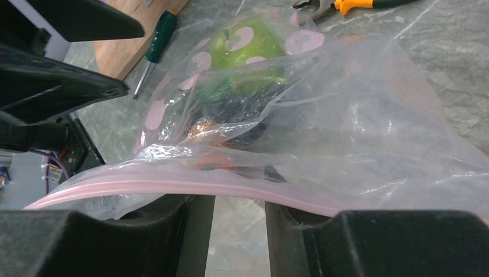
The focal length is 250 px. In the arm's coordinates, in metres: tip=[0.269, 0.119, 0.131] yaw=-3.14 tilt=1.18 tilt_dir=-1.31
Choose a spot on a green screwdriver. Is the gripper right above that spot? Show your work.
Green screwdriver: at (155, 40)
Going straight down, the gripper lands at: (309, 180)
Offset right in the image ≈ -0.237 m
Offset up in the image ≈ 0.230 m
Image right, in the arm's axes = (cos(yaw), sin(yaw)) = (cos(-3.14), sin(-3.14)) = (-1.000, -0.002)
Image up, in the arm's axes = (-sin(yaw), cos(yaw)) = (0.002, -1.000)
Move = offset right · image right + offset up · image up = -0.237 · (-1.000, -0.002) + 0.230 · (0.002, -1.000) = (0.237, -0.230) m
New position = tip + move = (0.269, 0.119) + (0.237, -0.230) = (0.506, -0.111) m
Length of the move = √(0.237² + (-0.230)²) = 0.330 m
Lined up (within 0.02 m)? 0.330 ≥ 0.02, so no
